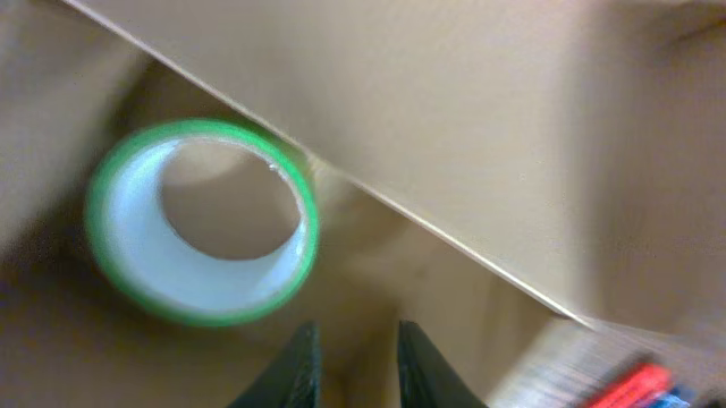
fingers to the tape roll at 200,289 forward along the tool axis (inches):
2.9
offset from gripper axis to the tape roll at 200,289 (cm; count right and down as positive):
-7.9, 4.3
